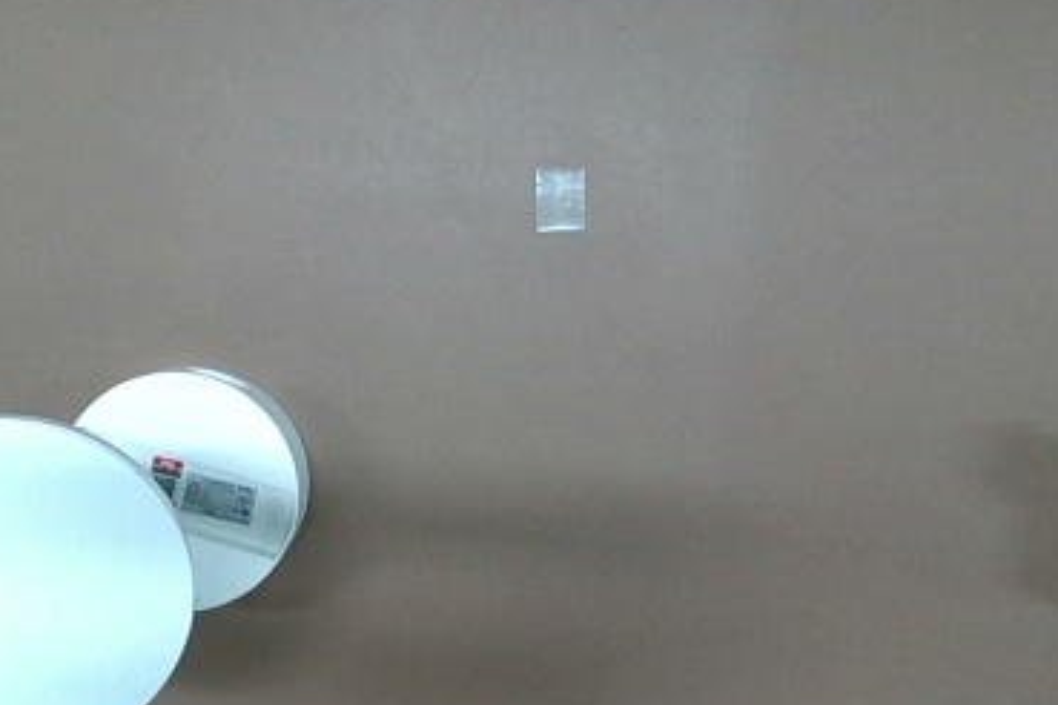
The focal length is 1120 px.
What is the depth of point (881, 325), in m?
0.556
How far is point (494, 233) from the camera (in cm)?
55.0
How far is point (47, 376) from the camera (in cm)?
56.0
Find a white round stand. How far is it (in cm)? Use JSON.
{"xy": [207, 431], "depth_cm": 53.0}
